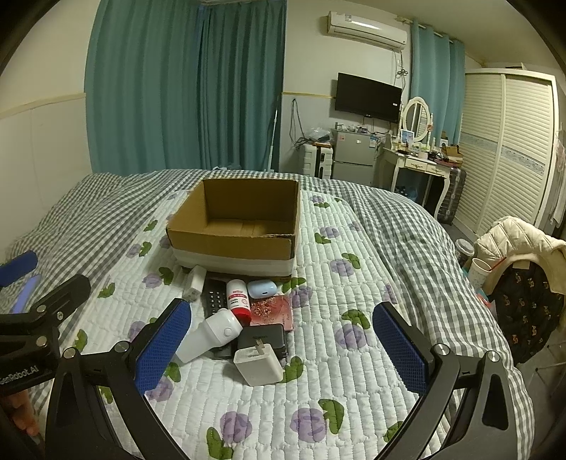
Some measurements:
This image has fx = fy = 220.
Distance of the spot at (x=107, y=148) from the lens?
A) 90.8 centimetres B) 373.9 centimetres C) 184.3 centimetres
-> A
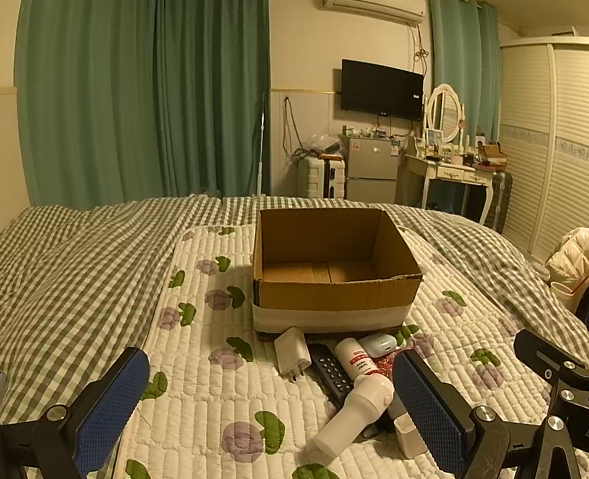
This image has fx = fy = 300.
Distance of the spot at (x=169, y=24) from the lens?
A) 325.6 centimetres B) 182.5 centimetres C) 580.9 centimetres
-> B
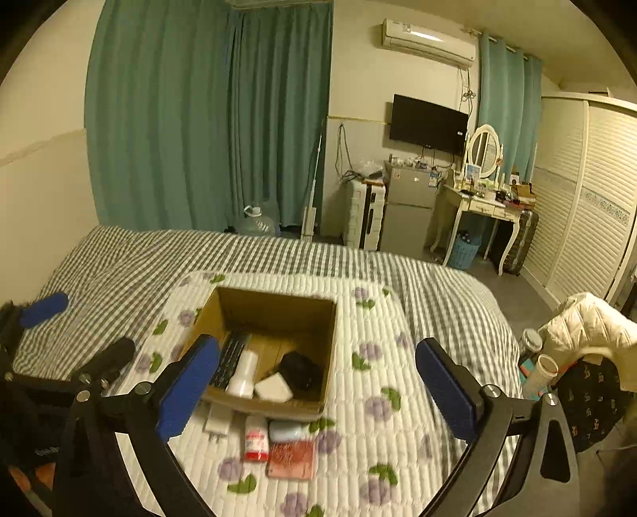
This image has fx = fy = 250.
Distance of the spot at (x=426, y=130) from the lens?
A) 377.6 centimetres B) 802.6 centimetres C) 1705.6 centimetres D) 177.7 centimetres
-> D
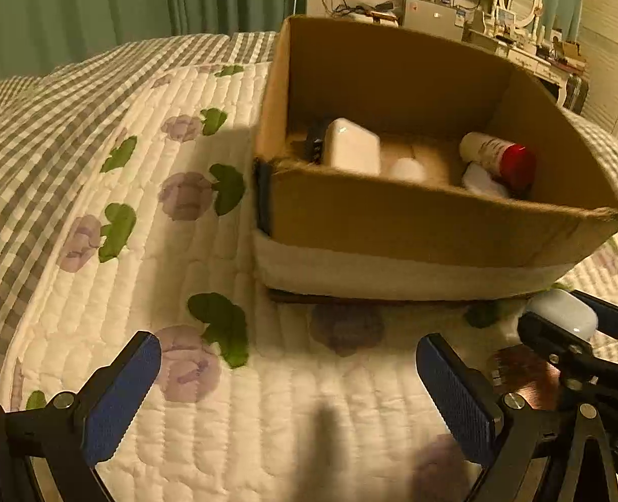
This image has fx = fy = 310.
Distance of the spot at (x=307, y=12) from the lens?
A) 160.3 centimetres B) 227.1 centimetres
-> A
